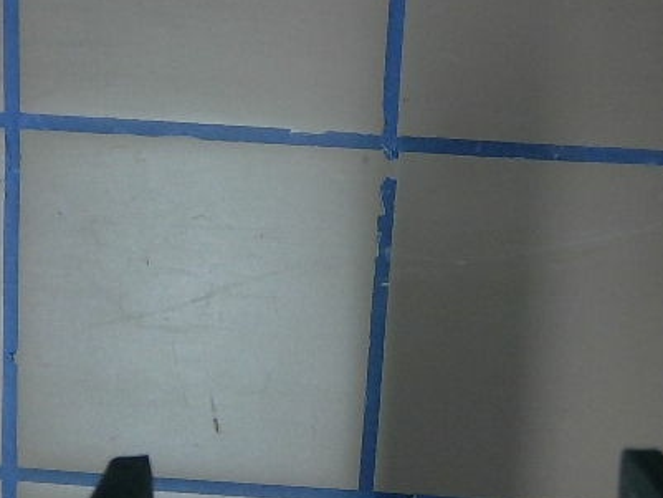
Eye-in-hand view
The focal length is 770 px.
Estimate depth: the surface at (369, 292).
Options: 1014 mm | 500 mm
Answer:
500 mm
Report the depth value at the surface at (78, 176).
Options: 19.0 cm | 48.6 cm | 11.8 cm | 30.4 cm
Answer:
48.6 cm
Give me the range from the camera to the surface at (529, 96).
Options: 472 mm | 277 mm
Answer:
472 mm
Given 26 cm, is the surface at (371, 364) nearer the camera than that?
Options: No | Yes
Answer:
No
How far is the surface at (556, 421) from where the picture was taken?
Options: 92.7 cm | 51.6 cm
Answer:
51.6 cm
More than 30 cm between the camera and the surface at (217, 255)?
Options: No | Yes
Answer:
Yes
